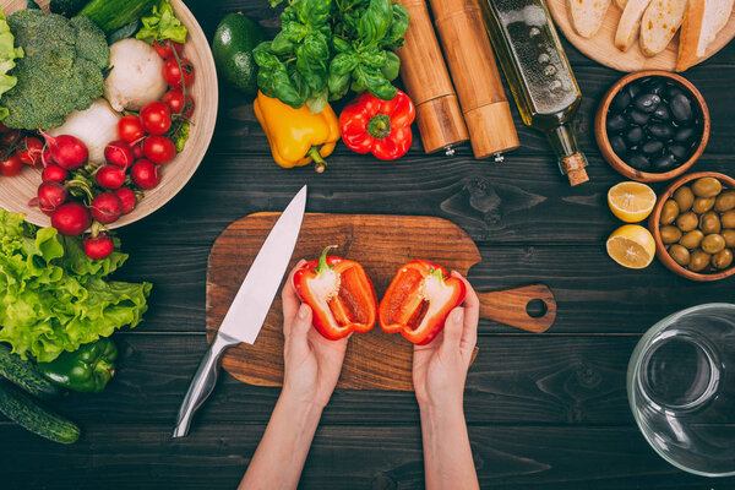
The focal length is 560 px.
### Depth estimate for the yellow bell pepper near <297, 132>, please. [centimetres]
62.9

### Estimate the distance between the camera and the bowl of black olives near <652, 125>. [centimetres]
64.6

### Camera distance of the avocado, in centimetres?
61.6

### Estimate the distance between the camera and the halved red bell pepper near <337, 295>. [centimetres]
64.6

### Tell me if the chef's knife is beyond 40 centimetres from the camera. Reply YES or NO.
YES

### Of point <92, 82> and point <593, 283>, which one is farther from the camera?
point <593, 283>

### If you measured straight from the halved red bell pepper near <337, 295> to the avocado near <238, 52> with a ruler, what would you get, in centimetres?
29.3

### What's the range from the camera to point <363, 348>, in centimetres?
69.1

